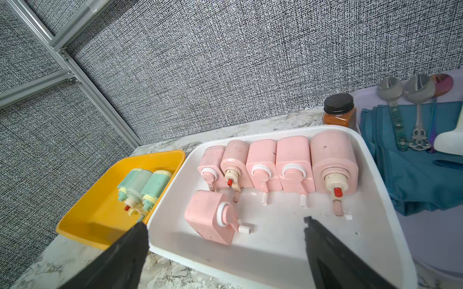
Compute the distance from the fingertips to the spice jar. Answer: around 284 millimeters
